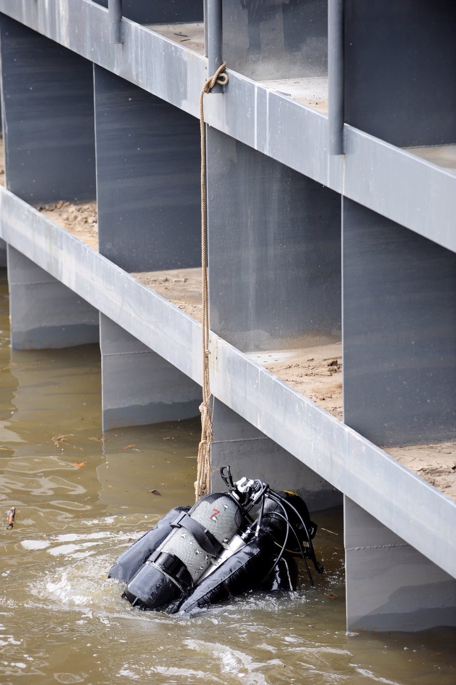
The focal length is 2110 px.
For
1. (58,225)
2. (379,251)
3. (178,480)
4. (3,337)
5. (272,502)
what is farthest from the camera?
(3,337)

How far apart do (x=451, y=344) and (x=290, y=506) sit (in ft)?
7.15

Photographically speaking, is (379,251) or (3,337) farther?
(3,337)

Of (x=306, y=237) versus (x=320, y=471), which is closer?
(x=320, y=471)

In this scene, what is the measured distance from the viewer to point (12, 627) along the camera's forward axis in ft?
42.8

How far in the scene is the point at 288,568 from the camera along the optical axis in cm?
1369

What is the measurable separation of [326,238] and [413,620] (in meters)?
3.45

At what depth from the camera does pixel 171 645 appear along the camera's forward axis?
12505 millimetres

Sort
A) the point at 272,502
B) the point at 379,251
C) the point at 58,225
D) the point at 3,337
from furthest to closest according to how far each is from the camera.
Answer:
the point at 3,337
the point at 58,225
the point at 272,502
the point at 379,251

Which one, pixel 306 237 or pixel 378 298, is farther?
pixel 306 237

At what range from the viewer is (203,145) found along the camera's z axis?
14.3 m

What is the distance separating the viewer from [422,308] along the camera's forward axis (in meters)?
11.9

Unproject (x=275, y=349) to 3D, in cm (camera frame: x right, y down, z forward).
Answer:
(34, 5, 1542)

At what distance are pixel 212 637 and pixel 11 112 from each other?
443 inches

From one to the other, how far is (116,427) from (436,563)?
32.1 feet

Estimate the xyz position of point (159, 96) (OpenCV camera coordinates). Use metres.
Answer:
(-0.52, -1.87, 16.06)

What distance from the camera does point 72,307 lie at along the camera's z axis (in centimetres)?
2472

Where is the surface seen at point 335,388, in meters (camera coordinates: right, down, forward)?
(0.71, 0.30, 13.97)

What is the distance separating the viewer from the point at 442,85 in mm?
11589

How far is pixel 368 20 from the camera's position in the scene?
11180mm

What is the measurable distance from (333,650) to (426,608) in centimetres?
75

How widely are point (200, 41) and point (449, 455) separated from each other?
18.4 ft

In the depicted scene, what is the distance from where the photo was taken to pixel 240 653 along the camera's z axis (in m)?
12.4
